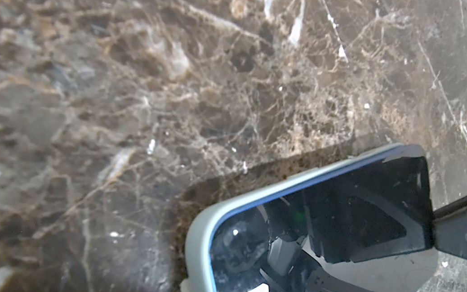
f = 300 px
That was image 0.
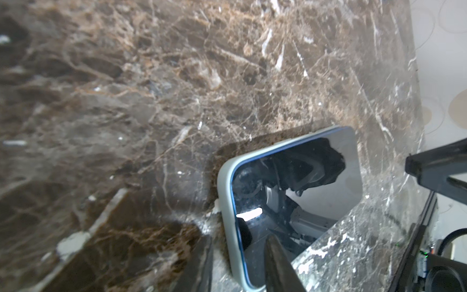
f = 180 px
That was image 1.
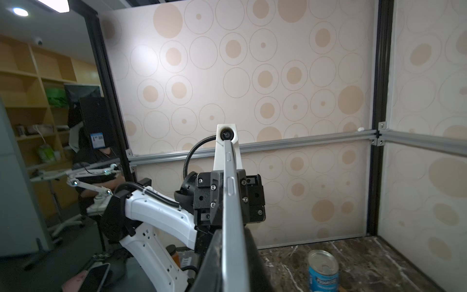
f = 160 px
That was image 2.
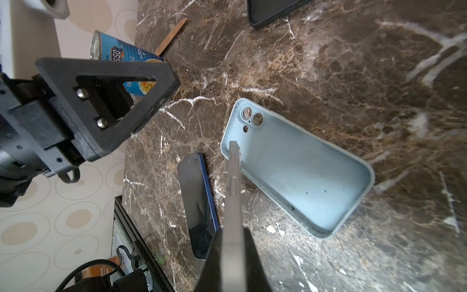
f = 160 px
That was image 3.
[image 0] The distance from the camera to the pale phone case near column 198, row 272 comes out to 85 mm.
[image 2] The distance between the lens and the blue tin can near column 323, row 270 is 473 mm.
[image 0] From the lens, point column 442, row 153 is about 231 mm away.
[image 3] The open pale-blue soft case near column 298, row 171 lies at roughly 160 mm from the camera.
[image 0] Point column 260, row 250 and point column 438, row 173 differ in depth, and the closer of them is point column 260, row 250.
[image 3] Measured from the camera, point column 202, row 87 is 261 mm away.
